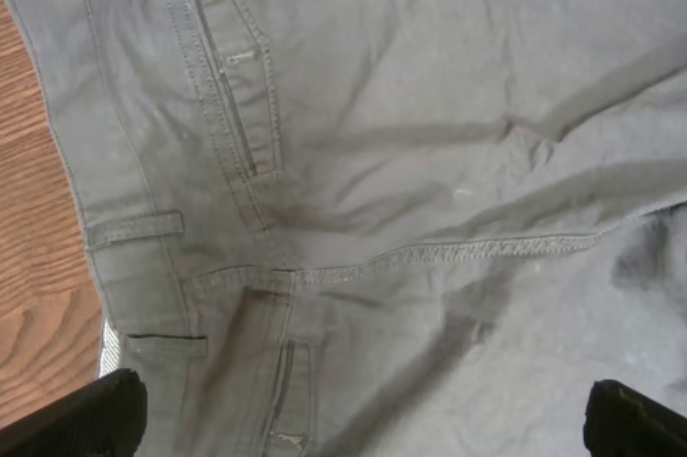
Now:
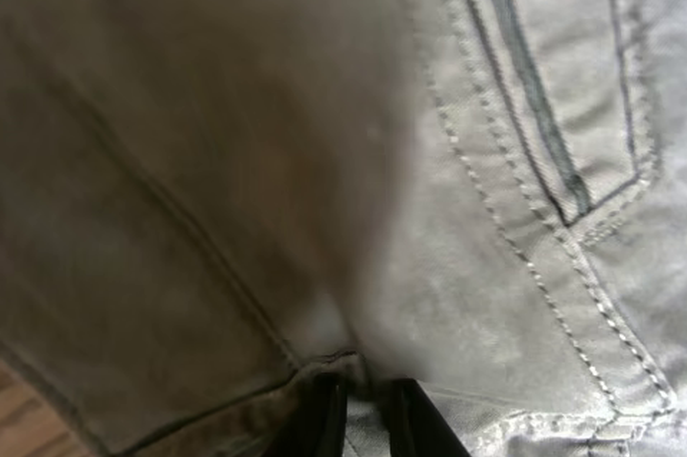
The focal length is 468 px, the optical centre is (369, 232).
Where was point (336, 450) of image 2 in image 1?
on the gripper
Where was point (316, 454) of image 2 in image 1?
on the gripper
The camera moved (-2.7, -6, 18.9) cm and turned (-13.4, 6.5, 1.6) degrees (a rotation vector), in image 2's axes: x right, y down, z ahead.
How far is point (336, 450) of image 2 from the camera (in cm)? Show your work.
In image 1: it moves with the camera, so can't triangulate
Depth ~ 8.3 cm
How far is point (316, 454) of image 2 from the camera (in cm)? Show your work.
In image 1: it moves with the camera, so can't triangulate
Depth ~ 6.3 cm
